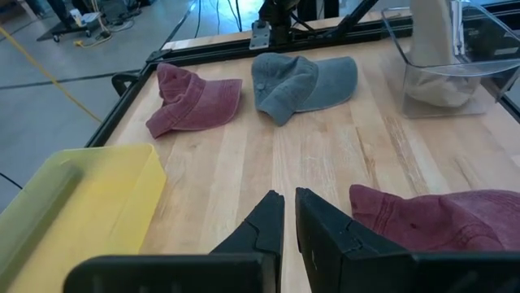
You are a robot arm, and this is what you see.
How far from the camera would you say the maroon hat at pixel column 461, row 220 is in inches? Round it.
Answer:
Approximately 10in.
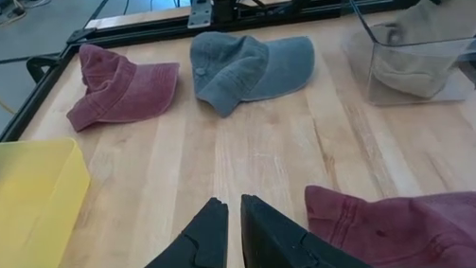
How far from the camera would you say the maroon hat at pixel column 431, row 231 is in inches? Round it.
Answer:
Approximately 10in.
